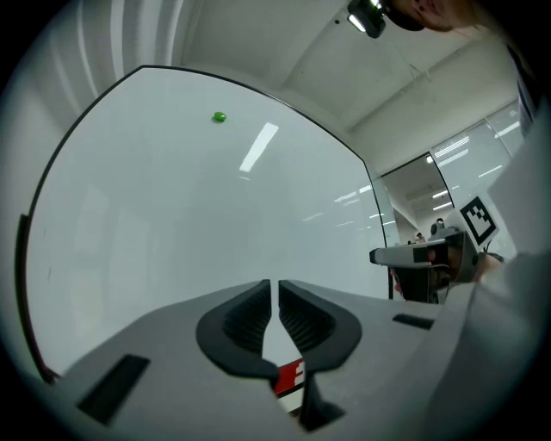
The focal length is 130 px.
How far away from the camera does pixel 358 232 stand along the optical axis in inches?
16.29

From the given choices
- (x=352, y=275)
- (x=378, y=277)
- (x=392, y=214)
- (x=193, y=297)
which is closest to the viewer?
(x=193, y=297)

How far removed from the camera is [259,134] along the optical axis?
0.993 ft

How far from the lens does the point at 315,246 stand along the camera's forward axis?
0.957ft

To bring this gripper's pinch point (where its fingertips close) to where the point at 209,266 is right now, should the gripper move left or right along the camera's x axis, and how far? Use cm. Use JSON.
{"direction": "left", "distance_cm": 10.6}

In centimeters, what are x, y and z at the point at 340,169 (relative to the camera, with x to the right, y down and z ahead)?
(26.5, -19.6, 47.4)

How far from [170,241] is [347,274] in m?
0.418

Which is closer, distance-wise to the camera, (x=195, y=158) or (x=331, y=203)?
(x=195, y=158)

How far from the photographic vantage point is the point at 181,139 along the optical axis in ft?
0.658

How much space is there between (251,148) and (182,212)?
0.202 metres

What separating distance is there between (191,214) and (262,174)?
16.2cm

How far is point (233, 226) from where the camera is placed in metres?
0.213

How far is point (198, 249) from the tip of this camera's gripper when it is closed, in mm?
140

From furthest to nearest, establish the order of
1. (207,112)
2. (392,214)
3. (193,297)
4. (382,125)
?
(382,125) → (392,214) → (207,112) → (193,297)

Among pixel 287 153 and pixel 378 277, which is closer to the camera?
pixel 287 153

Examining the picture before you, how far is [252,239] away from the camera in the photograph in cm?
22.3

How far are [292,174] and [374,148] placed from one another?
266.3 centimetres

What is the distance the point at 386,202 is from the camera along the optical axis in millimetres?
1510

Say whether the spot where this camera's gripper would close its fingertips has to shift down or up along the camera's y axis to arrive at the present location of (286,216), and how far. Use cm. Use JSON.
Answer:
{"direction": "up", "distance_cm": 5.6}

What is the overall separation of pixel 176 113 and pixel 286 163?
0.292 m

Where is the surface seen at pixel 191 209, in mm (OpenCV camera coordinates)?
(-132, -13, 186)

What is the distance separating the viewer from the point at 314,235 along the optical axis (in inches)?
11.81

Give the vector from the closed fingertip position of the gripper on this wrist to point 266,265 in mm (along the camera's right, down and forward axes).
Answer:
(-22, 31, 113)

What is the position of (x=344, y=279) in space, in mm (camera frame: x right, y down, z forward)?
(195, 172, 318)

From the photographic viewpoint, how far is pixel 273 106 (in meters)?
0.381

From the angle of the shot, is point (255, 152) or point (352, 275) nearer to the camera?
point (255, 152)

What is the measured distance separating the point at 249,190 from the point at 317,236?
0.620 feet
